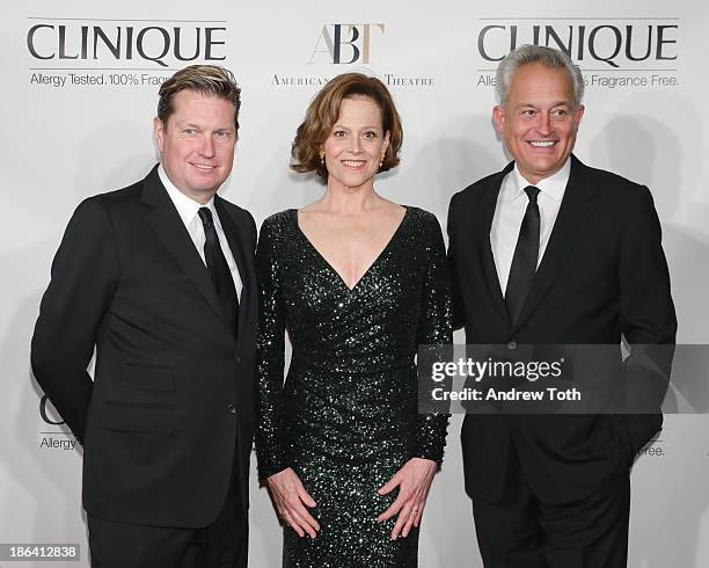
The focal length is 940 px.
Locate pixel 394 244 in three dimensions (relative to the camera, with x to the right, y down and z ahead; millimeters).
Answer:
(112, -112, 2637)

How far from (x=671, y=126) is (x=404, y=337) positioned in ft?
4.59

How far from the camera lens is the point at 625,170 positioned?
3330 millimetres

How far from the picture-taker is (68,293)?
2355 millimetres

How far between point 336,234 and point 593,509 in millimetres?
1068

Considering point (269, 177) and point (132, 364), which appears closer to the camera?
point (132, 364)

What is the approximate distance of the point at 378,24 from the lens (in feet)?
10.8

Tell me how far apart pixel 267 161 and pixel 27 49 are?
0.93 meters

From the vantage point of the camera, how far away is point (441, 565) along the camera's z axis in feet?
11.4

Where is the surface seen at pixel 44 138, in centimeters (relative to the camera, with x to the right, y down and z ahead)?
(-110, -52, 333)

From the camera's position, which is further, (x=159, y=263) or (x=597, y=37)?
(x=597, y=37)

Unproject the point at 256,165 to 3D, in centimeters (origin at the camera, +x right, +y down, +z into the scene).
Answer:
(-35, -43, 336)

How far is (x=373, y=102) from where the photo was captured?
2629 millimetres

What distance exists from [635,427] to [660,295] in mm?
376

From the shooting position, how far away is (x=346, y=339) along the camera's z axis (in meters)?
2.59

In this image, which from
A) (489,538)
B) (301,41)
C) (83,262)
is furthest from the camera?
(301,41)

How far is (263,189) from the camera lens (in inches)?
133

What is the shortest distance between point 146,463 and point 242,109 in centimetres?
143

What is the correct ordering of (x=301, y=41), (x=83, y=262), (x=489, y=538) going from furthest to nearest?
(x=301, y=41) → (x=489, y=538) → (x=83, y=262)

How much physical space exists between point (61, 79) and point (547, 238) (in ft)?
5.92

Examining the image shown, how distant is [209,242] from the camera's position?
2510mm

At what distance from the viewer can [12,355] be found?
3.39 metres

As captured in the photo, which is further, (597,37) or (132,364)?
(597,37)
